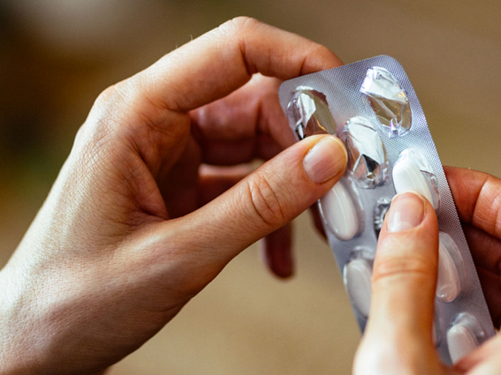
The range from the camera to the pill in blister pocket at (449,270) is 8.3 in.
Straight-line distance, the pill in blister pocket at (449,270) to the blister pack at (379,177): 1.3 in.
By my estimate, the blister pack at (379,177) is 8.7 in from the camera.
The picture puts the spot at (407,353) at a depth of 6.6 in.
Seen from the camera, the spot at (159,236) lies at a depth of 8.3 in.
